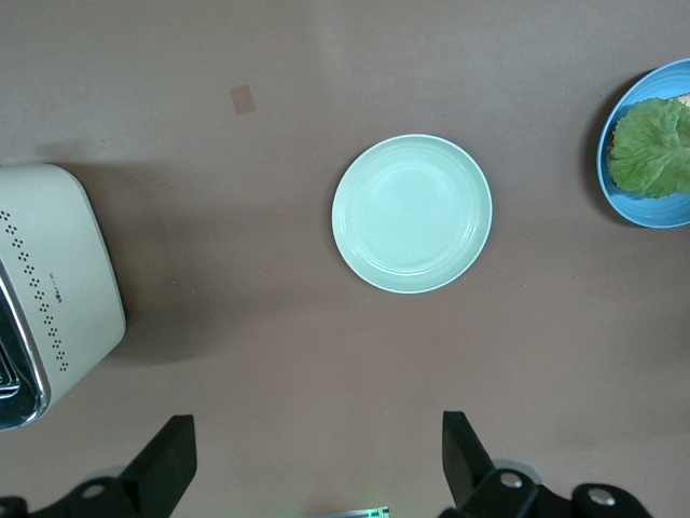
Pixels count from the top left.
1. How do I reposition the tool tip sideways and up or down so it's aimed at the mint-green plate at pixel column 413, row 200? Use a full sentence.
The end effector points straight at the mint-green plate after shifting 9.1 centimeters right and 11.0 centimeters up.
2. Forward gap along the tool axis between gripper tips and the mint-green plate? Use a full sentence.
Moving straight along its axis, the tool tip reaches the level of the mint-green plate after 37.4 centimeters.
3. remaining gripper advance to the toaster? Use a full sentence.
The approach depth from the fingertips to the toaster is about 26.3 centimeters.
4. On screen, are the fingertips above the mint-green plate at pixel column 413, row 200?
No.
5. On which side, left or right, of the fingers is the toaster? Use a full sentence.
Horizontally, the toaster is offset from the gripper to the left.
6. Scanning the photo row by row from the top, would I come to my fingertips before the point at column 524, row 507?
Yes.
